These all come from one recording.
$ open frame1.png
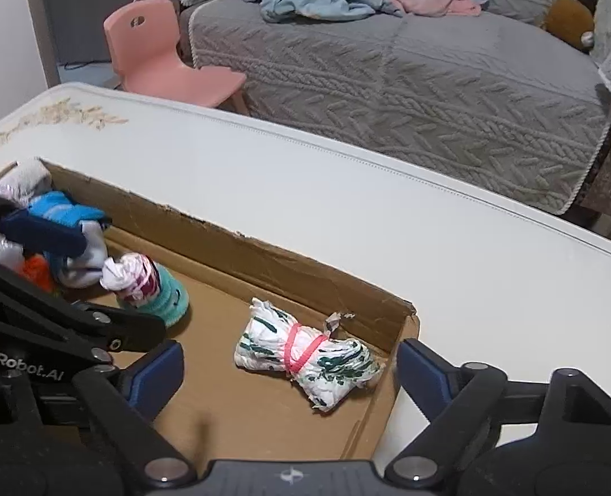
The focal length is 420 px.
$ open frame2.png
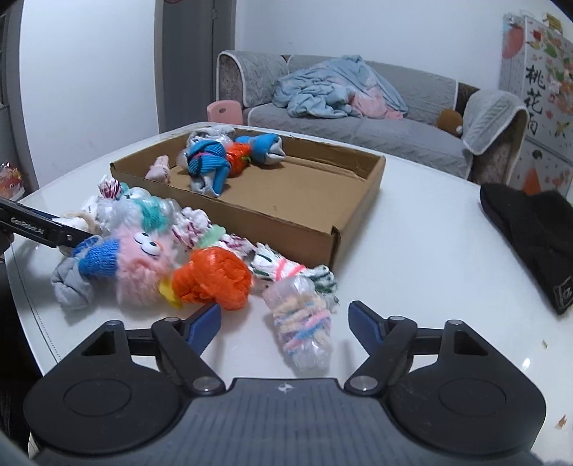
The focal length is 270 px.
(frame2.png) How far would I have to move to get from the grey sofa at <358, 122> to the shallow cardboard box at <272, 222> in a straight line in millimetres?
Roughly 1199 millimetres

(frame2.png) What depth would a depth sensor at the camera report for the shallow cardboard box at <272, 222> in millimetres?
Roughly 203 millimetres

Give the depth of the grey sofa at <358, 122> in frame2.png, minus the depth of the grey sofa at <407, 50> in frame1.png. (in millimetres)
276 millimetres

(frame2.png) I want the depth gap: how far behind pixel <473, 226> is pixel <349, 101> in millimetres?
Roughly 937 millimetres

